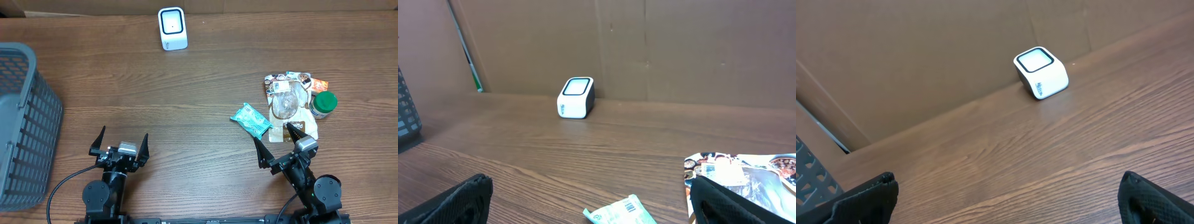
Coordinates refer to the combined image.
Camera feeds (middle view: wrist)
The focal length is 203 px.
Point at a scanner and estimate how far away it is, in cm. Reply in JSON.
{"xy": [576, 97], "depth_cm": 56.4}
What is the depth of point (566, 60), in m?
0.711
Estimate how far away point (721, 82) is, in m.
0.523
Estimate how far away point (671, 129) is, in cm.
46.7
